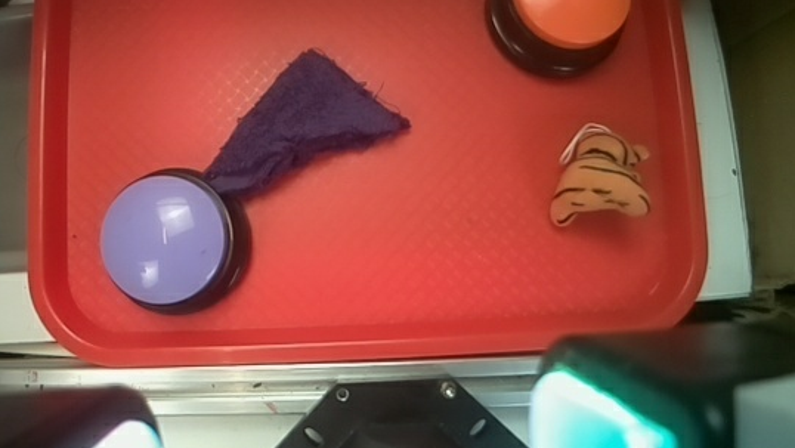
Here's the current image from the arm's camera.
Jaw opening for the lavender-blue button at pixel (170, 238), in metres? ~0.073 m
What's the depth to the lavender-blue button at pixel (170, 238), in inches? ~10.5 in
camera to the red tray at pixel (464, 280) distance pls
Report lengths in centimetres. ~29.8 cm
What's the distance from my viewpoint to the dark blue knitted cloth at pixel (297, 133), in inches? ~11.1 in
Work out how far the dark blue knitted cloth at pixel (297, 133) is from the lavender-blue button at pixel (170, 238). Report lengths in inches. ~3.6 in
